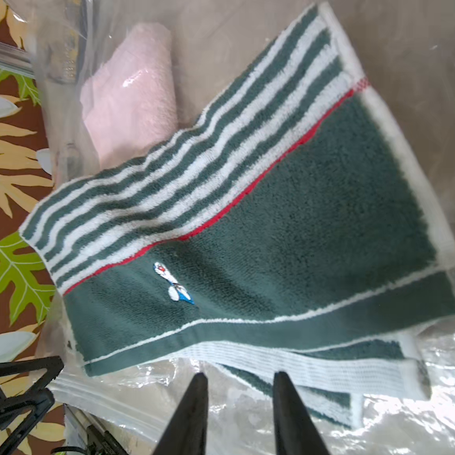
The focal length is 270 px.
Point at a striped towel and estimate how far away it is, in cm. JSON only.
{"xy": [261, 250], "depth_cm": 14.4}
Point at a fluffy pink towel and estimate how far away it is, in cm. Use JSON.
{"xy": [127, 94], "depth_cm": 25.9}
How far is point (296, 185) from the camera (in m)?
0.127
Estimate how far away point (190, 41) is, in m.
0.252
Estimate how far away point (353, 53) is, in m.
0.110
